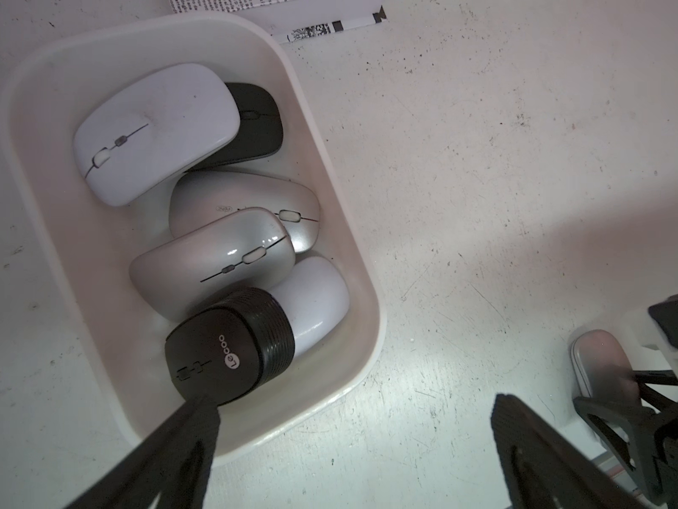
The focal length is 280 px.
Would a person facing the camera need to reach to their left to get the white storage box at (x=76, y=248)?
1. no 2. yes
1

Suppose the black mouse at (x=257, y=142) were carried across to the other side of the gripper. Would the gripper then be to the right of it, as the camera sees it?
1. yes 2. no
2

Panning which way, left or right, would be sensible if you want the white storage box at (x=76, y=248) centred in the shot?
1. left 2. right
1

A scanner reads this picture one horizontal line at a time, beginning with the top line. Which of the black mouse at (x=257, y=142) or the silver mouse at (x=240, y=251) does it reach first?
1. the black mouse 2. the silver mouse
1

